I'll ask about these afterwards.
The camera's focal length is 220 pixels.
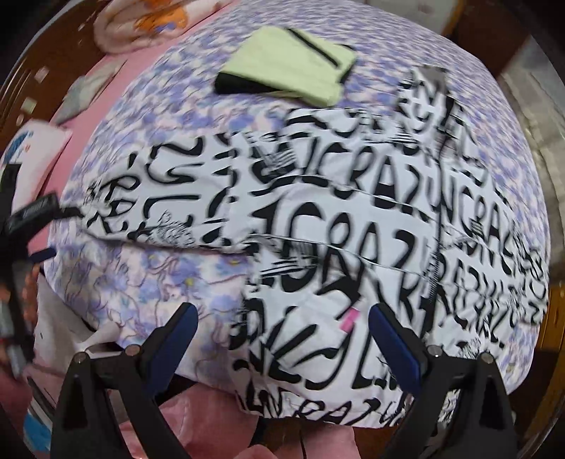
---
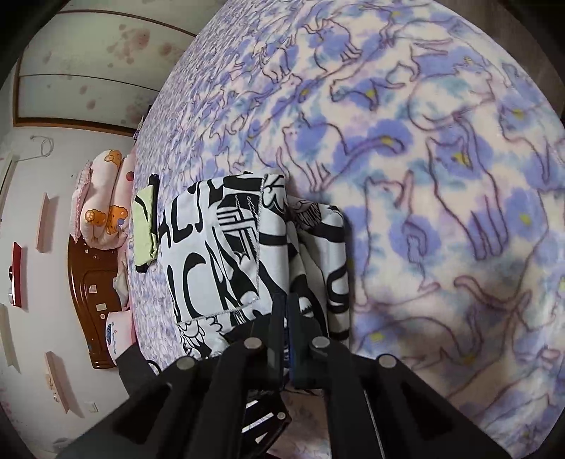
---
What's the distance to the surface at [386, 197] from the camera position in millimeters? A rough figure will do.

Roughly 177 mm.

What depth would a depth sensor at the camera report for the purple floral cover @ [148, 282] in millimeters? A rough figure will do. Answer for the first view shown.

Roughly 304 mm.

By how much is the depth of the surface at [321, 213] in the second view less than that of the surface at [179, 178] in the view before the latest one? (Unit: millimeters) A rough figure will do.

115 mm.

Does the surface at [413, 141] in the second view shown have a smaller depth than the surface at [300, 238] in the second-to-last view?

Yep.

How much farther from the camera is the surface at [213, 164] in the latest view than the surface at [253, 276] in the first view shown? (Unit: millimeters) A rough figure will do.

93 mm.

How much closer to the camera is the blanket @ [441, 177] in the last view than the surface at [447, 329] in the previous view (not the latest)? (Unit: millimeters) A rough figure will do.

124 mm.

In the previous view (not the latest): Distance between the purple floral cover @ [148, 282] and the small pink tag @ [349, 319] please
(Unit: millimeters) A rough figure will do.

Roughly 319 mm.

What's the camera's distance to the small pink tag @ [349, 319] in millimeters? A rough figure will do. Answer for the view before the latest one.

Roughly 284 mm.

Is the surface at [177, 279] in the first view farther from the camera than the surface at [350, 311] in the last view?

Yep.

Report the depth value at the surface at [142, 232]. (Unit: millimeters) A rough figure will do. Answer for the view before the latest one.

Roughly 279 mm.

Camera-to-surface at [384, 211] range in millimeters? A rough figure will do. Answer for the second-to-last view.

Roughly 316 mm.

